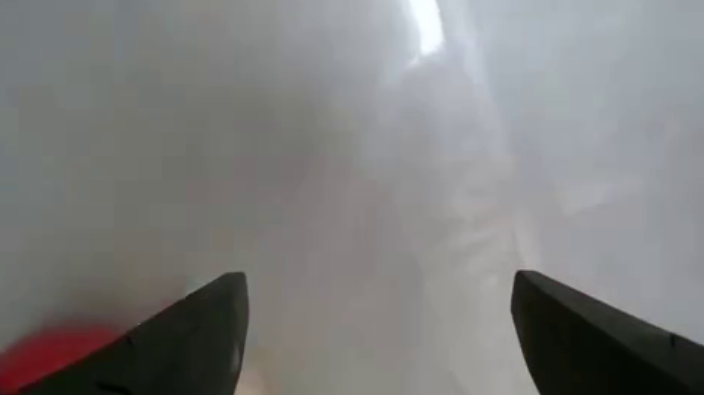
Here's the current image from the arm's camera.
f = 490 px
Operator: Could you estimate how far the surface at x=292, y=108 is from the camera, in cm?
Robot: 19.3
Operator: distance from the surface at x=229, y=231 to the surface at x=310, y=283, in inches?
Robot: 1.6
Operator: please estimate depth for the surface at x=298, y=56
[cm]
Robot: 18.9
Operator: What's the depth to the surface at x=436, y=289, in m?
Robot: 0.212
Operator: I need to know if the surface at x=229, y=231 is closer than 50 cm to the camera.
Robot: yes
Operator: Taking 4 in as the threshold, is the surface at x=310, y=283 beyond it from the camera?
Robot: yes
